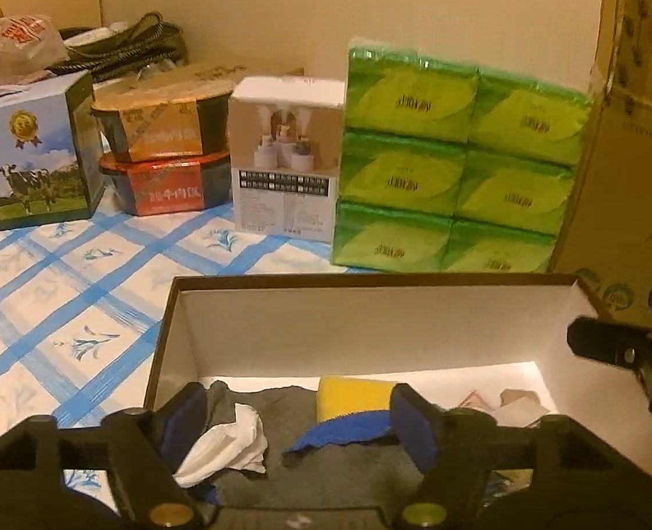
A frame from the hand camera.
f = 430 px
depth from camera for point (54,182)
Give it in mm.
522 mm.

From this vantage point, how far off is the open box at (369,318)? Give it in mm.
337 mm.

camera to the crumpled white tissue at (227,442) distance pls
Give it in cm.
26.7 cm.

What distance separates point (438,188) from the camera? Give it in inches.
17.6 in.

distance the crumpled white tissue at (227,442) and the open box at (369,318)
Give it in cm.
14.4 cm.

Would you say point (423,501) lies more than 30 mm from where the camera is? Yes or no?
Yes.

